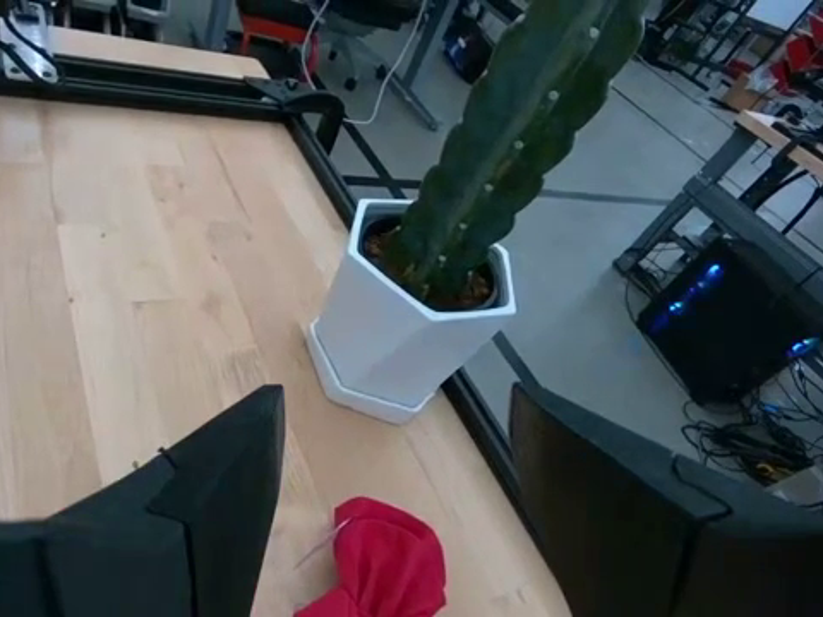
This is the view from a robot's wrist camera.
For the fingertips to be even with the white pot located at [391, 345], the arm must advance 26.7 cm.
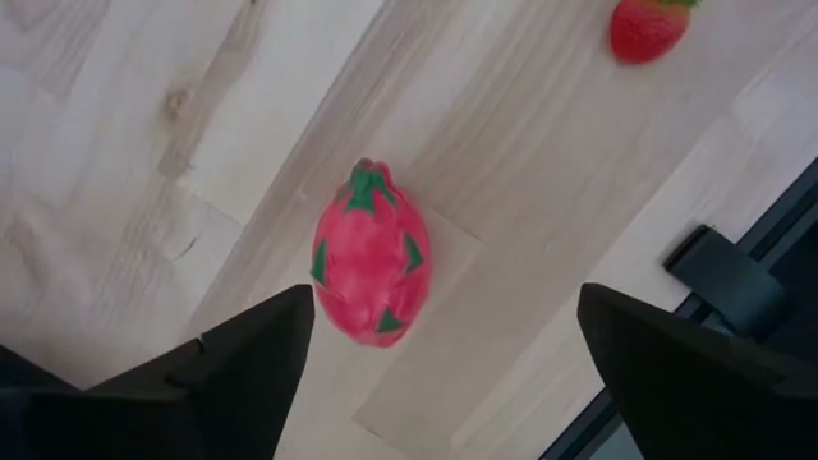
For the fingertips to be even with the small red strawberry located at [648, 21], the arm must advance 7.3 cm.
